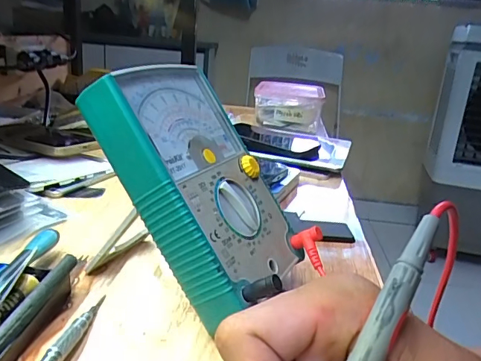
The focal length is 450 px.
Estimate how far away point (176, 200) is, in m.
0.282
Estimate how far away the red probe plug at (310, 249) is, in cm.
31.9
